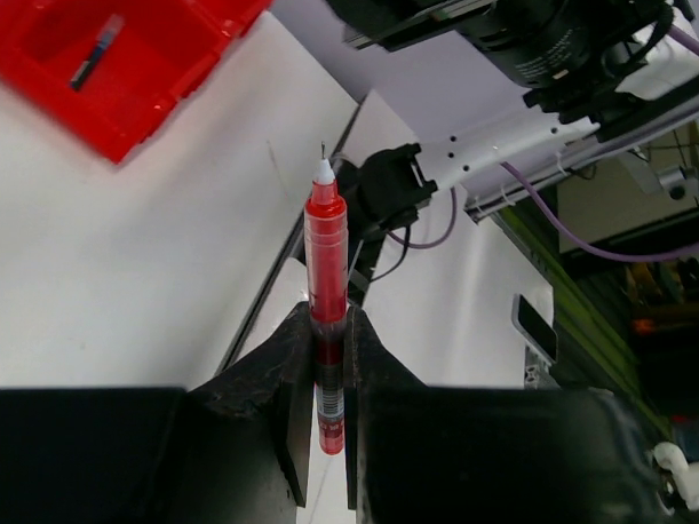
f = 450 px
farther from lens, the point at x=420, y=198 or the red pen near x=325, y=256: point at x=420, y=198
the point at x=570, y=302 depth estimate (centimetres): 337
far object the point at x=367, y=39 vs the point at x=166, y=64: point at x=166, y=64
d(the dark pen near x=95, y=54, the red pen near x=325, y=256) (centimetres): 47
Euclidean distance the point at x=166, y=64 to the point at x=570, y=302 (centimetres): 346
